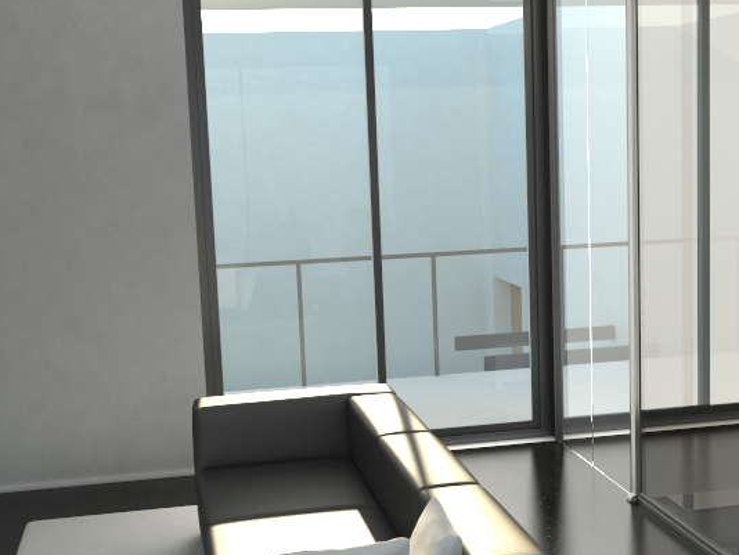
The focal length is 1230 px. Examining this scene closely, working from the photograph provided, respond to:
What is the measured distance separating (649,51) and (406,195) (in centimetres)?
191

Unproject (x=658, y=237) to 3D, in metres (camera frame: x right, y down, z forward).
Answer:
(1.31, -0.18, 5.50)

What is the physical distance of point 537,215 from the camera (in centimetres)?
710

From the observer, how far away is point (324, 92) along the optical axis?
681cm

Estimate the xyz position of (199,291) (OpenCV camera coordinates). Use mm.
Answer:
(-915, 76, 6715)

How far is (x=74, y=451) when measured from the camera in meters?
6.70

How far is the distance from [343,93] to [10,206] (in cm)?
187

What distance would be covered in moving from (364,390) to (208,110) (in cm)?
199

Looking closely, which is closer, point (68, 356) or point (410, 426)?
point (410, 426)

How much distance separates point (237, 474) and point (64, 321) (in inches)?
69.0

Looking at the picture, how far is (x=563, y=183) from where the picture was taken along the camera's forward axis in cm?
679

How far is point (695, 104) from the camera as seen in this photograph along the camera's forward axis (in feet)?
16.5

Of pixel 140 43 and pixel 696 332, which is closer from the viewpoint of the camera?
pixel 696 332

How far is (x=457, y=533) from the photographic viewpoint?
11.1 ft

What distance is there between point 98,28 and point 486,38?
212 cm

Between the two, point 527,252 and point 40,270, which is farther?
point 527,252

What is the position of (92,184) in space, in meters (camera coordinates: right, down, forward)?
(-1.45, -0.49, 6.56)

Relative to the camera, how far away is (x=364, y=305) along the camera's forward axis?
698 cm

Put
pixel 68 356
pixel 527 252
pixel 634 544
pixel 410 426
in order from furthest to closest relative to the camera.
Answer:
pixel 527 252 > pixel 68 356 > pixel 634 544 > pixel 410 426

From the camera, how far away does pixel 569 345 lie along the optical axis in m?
6.85

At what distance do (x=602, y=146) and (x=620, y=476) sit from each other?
5.52ft

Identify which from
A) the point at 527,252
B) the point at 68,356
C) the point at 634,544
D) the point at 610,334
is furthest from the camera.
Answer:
the point at 527,252

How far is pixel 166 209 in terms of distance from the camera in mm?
6637
